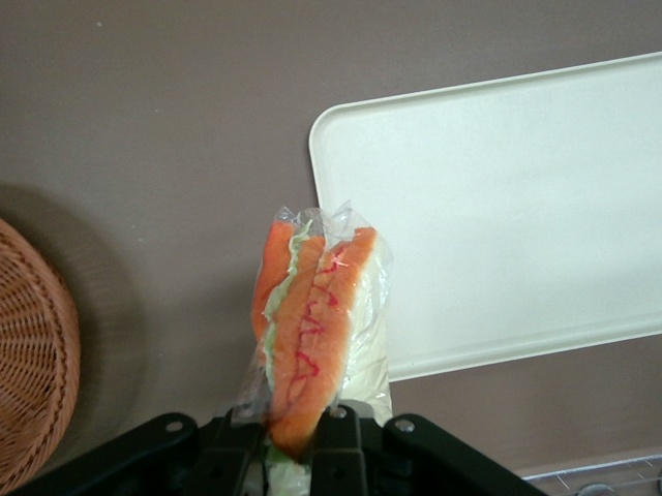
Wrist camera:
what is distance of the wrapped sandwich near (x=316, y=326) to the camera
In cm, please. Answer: 13.6
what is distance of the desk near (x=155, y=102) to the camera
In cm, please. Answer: 36.7
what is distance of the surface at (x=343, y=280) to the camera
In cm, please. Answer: 15.0
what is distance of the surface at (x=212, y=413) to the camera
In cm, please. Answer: 40.2
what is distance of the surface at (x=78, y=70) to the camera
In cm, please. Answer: 36.2
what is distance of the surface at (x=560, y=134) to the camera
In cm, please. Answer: 37.8
